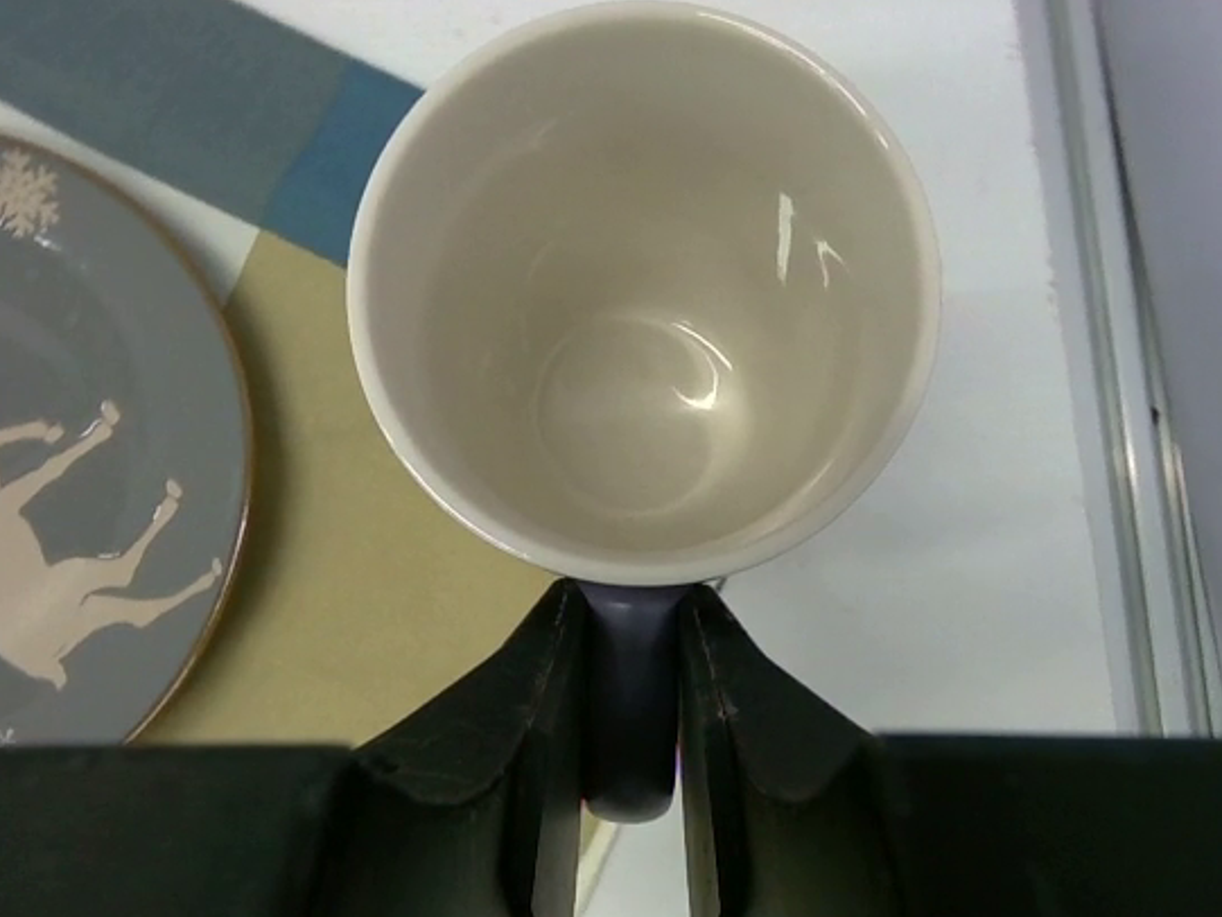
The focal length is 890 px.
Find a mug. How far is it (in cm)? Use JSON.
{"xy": [640, 297], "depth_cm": 16.7}
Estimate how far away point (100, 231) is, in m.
0.270
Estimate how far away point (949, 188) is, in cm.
30.5
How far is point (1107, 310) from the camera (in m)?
0.312
